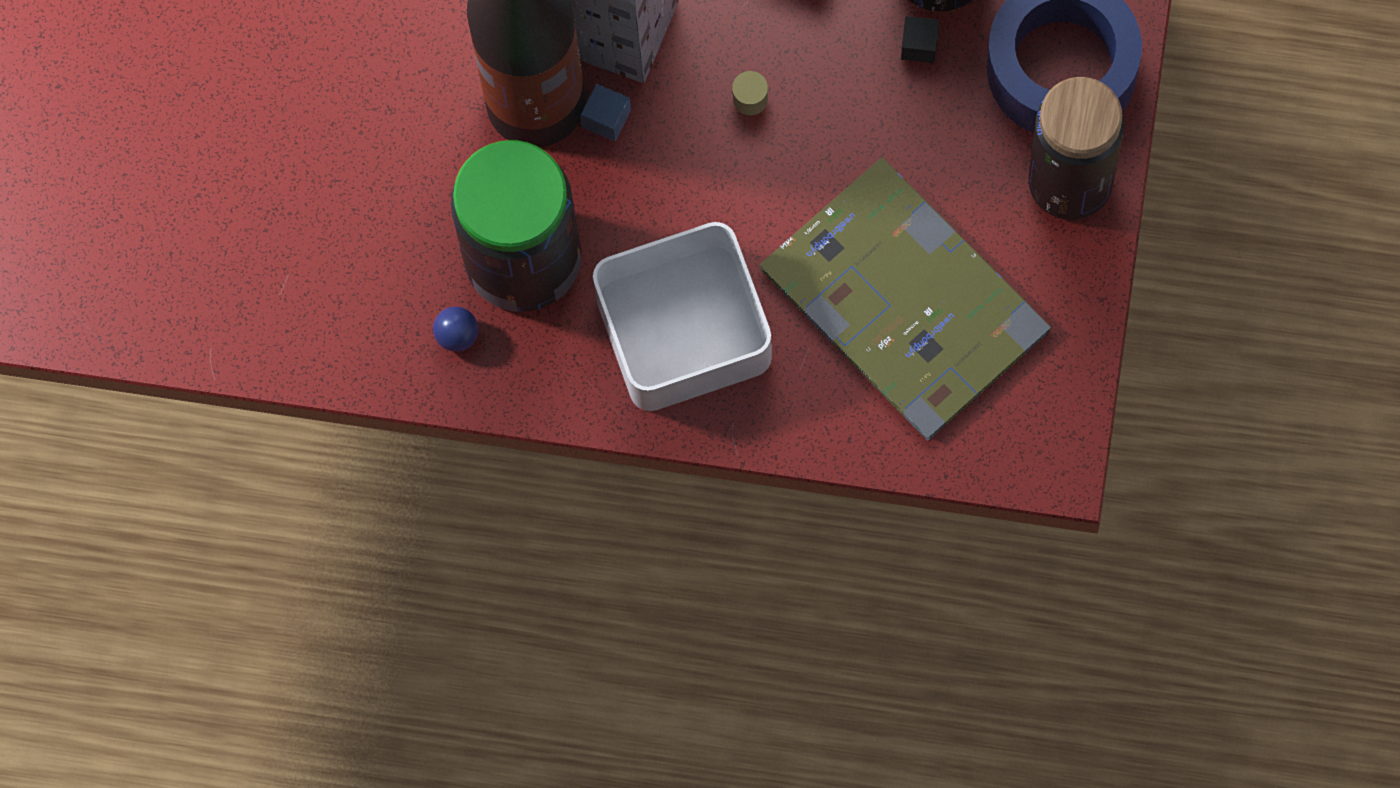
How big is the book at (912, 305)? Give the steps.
True span ≈ 18.4 cm
Edges: (821, 211), (989, 384)
Span in the image = √((989 − 821)² + (384 − 211)²) = 241 px
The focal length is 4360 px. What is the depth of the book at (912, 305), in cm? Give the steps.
Depth = focal length × true span / span in the image = 4360 × 18.4 / 241 = 332.9 cm
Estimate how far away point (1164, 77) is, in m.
4.12
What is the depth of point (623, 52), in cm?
327.5
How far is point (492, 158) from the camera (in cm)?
315.0
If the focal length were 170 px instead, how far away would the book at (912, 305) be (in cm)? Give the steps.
Depth = focal length × true span / span in the image = 170 × 18.4 / 241 = 13.0 cm
